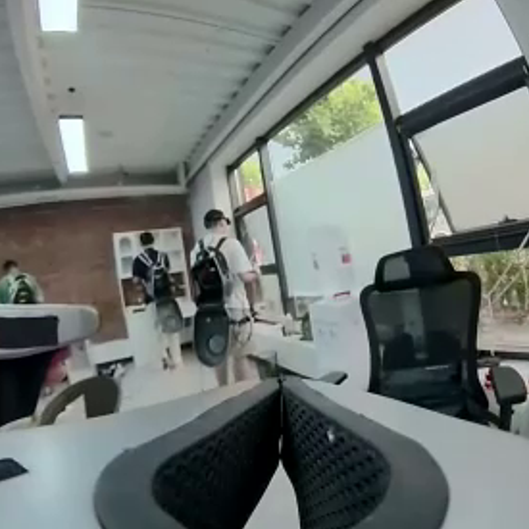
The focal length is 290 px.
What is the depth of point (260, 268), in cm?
355.1
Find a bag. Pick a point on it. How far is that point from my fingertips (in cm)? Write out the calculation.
Where the fingertips would meet: pixel (259, 376), depth ≈ 10.7 cm
Bag: pixel (210, 272), depth ≈ 206.6 cm
Forward = object depth - fingertip depth = 206.6 - 10.7 = 195.9 cm
Right of the fingertips ≈ -47.8 cm
Down from the fingertips ≈ 18.3 cm
Straight-line distance = sqrt(forward^2 + right^2 + down^2) = sqrt(195.9^2 + (-47.8)^2 + 18.3^2) = 202.5 cm
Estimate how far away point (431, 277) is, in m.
1.118
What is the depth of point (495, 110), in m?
1.321
